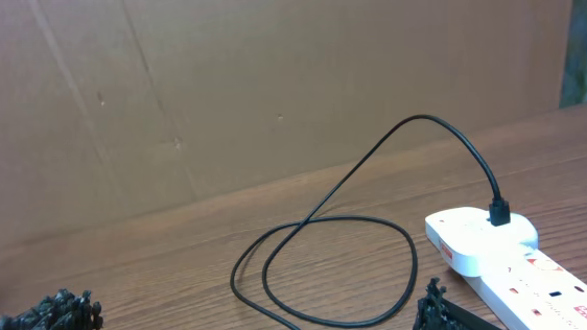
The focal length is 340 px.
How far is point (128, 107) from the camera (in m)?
0.593
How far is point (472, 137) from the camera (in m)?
0.568
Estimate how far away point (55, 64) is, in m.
0.566
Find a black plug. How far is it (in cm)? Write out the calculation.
Pixel: (500, 212)
Opposite edges: (499, 198), (499, 225)
Span in the image = 225 - 198 = 27 px
True span: about 2.4 cm
Depth = focal length * true span / span in the image = 340 * 2.4 / 27 = 30.2 cm
